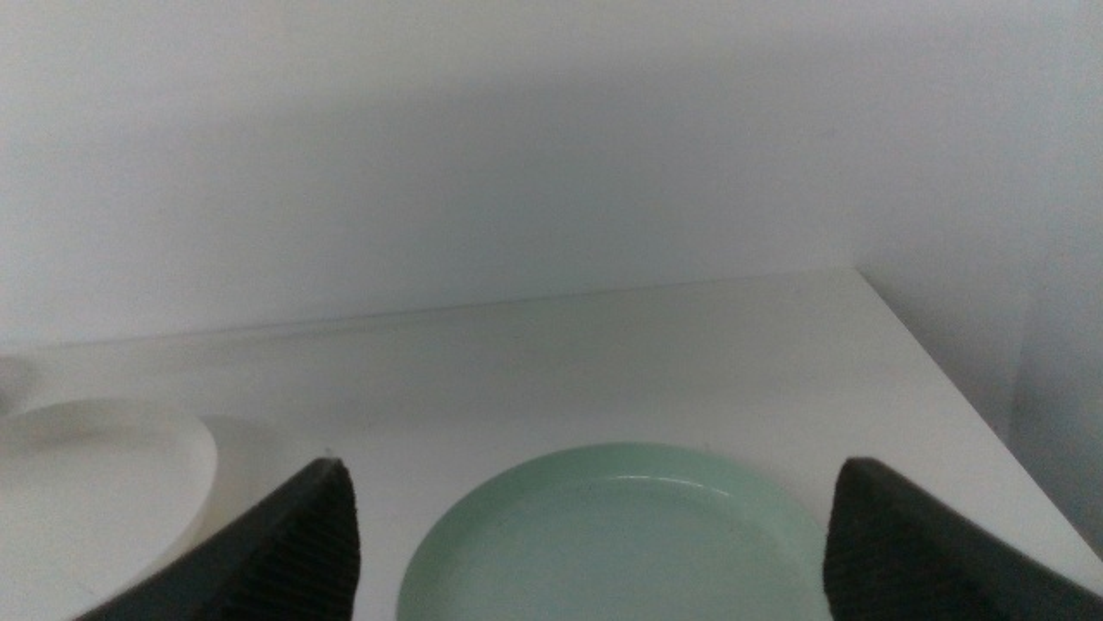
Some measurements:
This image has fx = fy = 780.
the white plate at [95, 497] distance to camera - 46.1 centimeters
